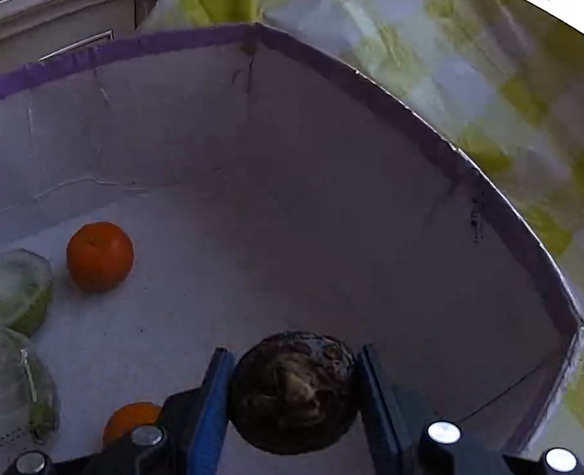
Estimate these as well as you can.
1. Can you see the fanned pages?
no
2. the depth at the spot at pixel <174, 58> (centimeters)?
21.8 centimetres
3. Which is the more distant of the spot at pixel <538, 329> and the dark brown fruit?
the spot at pixel <538, 329>
